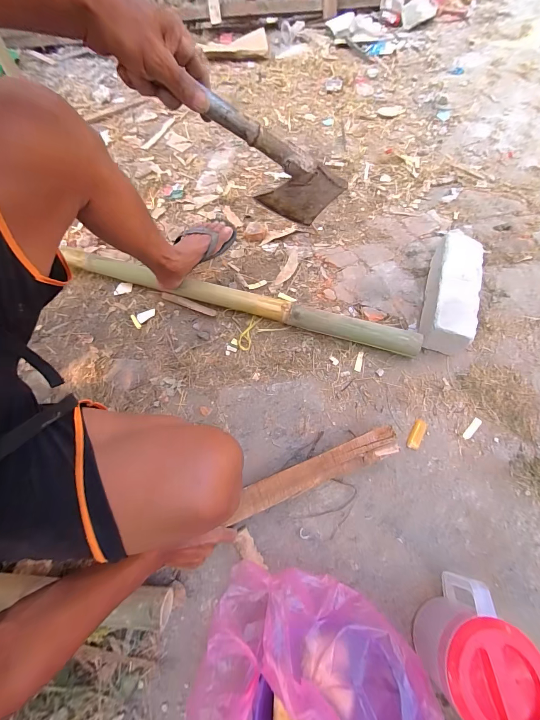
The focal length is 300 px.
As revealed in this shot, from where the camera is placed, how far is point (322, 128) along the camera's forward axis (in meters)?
1.334

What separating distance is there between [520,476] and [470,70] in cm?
191.9

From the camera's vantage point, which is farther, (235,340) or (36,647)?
(235,340)

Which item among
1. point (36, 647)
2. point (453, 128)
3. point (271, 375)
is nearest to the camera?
point (36, 647)

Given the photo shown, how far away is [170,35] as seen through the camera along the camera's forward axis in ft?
1.005

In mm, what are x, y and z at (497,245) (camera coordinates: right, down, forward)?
(708, -358, 951)

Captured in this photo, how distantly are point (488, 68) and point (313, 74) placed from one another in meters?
0.846

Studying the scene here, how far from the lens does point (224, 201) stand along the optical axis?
112.1 cm

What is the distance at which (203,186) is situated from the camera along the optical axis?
46.47 inches

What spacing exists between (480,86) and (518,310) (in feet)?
4.297

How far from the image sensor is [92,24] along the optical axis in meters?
0.277

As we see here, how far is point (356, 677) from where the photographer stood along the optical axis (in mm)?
469

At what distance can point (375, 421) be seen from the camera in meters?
0.718

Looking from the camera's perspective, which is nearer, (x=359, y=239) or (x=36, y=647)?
(x=36, y=647)

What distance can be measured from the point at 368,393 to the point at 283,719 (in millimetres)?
588

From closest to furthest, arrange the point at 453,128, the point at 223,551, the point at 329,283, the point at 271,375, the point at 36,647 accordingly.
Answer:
the point at 36,647, the point at 223,551, the point at 271,375, the point at 329,283, the point at 453,128

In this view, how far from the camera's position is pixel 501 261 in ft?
3.018

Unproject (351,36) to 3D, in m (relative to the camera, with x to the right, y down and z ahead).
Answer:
(0.448, -1.776, 1.675)

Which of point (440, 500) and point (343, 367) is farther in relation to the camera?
point (343, 367)

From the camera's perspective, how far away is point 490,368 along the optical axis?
0.766 metres

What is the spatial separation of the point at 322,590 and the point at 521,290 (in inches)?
36.65

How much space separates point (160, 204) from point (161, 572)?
3.788 feet

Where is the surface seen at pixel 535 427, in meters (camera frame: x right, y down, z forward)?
(0.613, 0.155, 0.703)
